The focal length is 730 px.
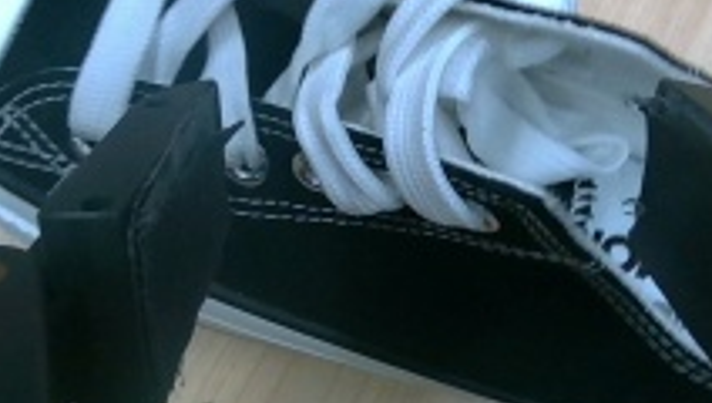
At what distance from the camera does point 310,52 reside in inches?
6.07

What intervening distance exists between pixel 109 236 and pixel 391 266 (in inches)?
3.87

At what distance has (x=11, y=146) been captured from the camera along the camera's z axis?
0.535 ft

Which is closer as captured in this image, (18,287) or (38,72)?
(18,287)

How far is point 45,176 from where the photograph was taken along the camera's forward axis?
16.2 centimetres

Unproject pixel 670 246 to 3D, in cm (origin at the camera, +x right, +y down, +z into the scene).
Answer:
(4.3, 0.6, 9.8)

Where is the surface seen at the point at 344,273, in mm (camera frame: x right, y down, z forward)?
(-2, 16, 166)

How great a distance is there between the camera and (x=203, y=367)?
0.598ft

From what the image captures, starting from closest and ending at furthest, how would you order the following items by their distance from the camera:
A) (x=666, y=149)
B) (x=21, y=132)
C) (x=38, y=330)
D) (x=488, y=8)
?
(x=38, y=330) < (x=666, y=149) < (x=488, y=8) < (x=21, y=132)

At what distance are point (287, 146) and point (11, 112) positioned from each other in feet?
0.202

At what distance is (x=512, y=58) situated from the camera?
0.150m

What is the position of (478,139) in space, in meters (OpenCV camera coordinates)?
(0.026, -0.014, 0.155)

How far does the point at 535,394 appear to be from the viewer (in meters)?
0.172

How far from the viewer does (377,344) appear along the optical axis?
0.556 ft

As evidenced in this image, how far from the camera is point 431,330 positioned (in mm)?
169

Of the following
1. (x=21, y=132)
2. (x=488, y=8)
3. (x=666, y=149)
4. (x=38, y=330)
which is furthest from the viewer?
(x=21, y=132)

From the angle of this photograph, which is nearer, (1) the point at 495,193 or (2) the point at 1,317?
(2) the point at 1,317

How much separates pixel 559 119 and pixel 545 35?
23mm

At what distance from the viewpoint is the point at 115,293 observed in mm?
76

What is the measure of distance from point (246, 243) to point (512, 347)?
65mm

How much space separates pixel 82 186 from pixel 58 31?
0.099 metres

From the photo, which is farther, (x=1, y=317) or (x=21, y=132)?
(x=21, y=132)

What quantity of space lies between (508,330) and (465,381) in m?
0.016
